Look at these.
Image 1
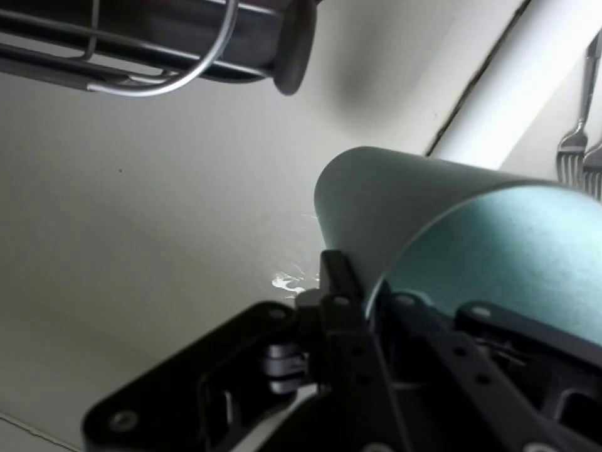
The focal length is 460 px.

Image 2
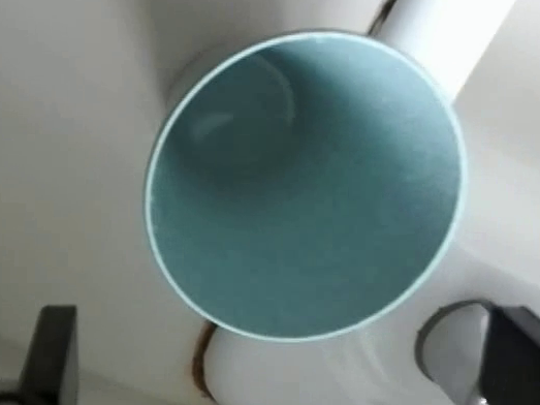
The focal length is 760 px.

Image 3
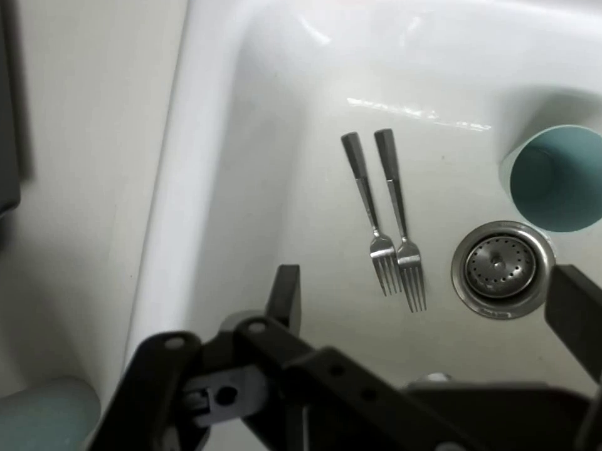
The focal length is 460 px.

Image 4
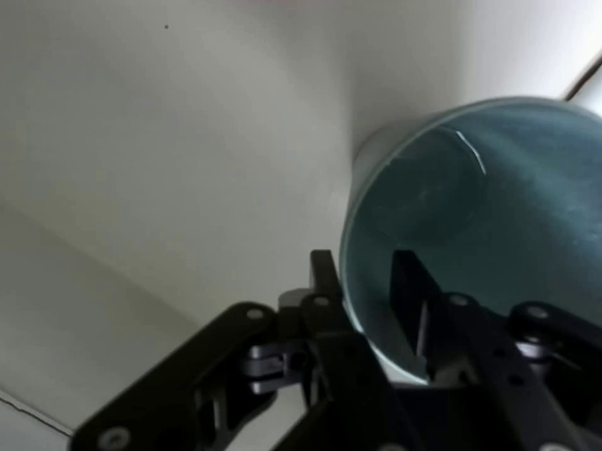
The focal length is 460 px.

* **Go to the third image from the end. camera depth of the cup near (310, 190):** 296 mm
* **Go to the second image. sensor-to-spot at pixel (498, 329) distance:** 164 mm
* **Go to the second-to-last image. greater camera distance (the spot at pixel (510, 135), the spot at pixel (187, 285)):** The spot at pixel (510, 135)
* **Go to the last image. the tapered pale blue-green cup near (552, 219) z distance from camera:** 166 mm
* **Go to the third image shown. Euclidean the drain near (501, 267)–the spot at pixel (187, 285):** 348 mm
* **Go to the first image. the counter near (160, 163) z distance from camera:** 320 mm
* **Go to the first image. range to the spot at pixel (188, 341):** 370 mm
